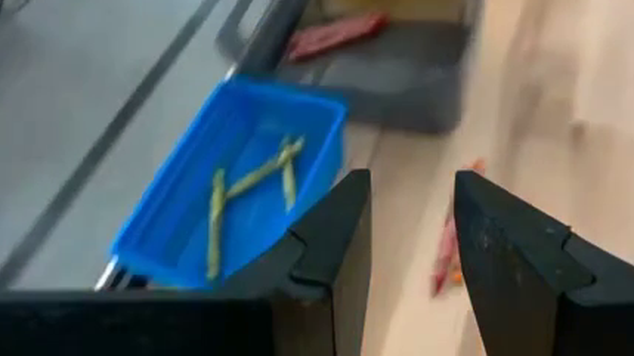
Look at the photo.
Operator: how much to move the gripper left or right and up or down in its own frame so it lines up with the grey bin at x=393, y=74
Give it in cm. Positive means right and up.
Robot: 0.9, -6.1
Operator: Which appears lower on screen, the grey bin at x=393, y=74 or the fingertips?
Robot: the fingertips
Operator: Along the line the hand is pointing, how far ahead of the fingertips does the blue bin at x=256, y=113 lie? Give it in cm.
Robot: 27.1
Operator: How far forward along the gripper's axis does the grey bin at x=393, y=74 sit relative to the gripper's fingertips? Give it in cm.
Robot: 31.0
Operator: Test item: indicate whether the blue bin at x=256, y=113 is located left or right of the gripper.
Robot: left
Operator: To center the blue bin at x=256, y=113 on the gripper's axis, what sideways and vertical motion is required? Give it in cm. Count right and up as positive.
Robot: -10.5, -8.3
